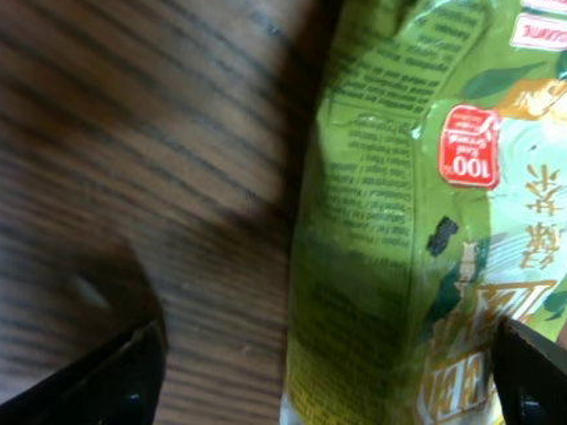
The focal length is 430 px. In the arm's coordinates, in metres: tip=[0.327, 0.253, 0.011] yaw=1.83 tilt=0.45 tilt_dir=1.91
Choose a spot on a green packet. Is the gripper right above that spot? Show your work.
Green packet: pixel (509, 58)
Going straight down, the gripper lands at: (325, 343)
Error right in the image ≈ 0.028 m
Error up in the image ≈ 0.061 m
Image right, in the arm's axes = (cos(yaw), sin(yaw)) = (cos(1.83), sin(1.83)) = (-0.256, 0.967)
Image up, in the arm's axes = (-sin(yaw), cos(yaw)) = (-0.967, -0.256)
Move = error right × image right + error up × image up = 0.028 × (-0.256, 0.967) + 0.061 × (-0.967, -0.256) = (-0.066, 0.011) m
Target = tip + move = (0.327, 0.253) + (-0.066, 0.011) = (0.261, 0.264) m
Distance to move = √((-0.066)² + 0.011²) = 0.067 m
Lined up (within 0.02 m)? 0.067 ≥ 0.02, so no
